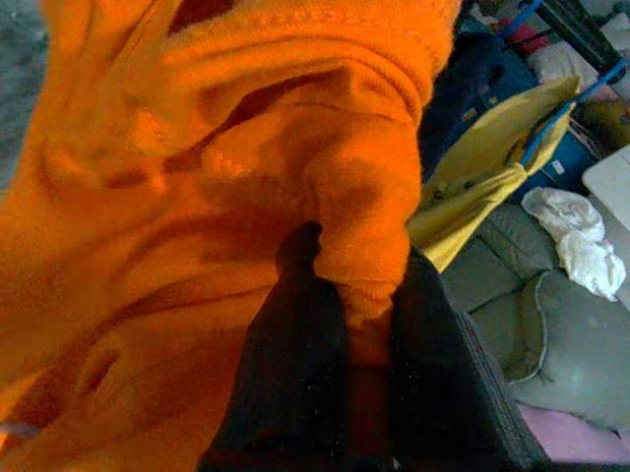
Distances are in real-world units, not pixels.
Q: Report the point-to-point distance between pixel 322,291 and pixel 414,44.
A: Approximately 4.6 centimetres.
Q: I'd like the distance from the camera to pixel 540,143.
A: Approximately 52.6 centimetres.
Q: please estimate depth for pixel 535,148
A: Approximately 52.7 centimetres.
